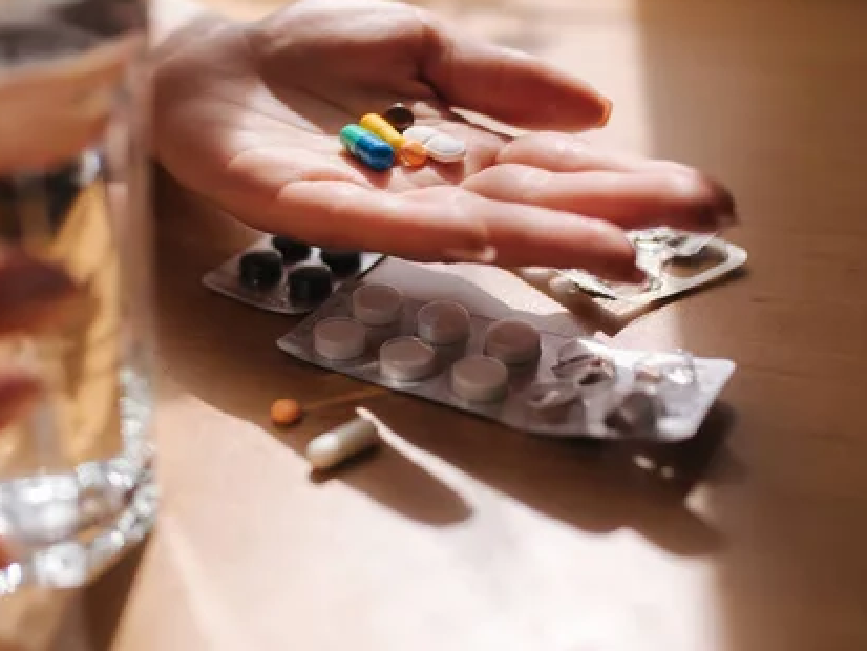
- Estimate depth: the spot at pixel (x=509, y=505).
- ~18.2 in.
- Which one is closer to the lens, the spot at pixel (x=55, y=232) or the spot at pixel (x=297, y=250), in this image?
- The spot at pixel (x=55, y=232).
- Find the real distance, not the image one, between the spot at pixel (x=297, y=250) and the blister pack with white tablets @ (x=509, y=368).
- ~3.2 in.
